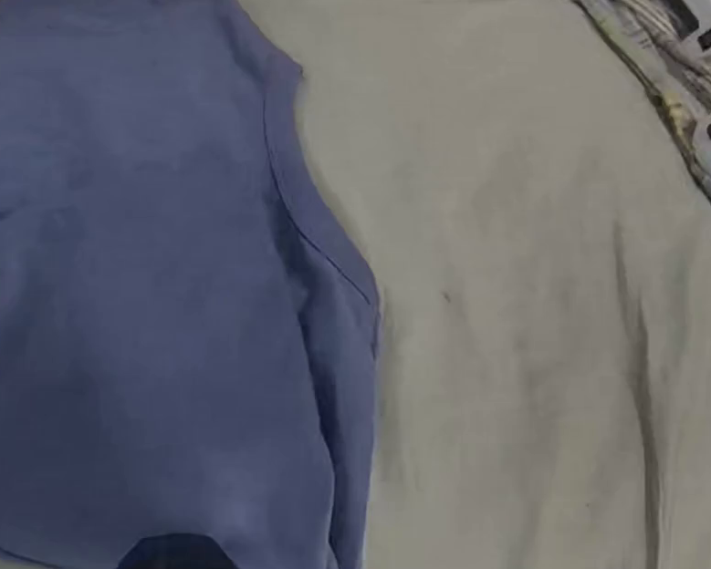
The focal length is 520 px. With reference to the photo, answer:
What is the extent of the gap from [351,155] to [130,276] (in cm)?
13.9

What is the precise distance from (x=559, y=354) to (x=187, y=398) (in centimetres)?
16.5

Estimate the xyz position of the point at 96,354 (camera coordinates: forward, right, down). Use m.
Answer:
(0.184, -0.101, 0.027)

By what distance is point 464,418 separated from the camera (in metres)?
0.204

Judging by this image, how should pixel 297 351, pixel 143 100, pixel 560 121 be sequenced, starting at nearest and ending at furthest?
pixel 297 351 < pixel 143 100 < pixel 560 121

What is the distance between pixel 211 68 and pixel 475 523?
0.925ft

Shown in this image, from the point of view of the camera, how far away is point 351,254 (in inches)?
9.45

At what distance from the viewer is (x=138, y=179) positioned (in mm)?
241

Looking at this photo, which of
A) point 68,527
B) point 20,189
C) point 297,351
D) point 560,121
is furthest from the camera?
point 560,121

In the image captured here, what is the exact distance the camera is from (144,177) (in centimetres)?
24.3

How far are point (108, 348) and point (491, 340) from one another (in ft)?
0.535

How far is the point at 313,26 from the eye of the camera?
0.367m

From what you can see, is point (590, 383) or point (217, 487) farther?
point (590, 383)

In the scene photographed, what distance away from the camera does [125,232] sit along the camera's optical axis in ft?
0.727

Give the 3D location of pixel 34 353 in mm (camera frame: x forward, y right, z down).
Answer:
(180, -129, 27)

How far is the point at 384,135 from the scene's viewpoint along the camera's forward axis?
298 mm

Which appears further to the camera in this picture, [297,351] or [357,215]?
[357,215]

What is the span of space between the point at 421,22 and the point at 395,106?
131mm

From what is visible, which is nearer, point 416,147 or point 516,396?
point 516,396

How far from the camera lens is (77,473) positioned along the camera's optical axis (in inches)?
6.24

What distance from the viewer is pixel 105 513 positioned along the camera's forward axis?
0.153 meters

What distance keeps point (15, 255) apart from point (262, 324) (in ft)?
0.398

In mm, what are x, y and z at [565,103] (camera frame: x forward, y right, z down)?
(358, 161, -129)
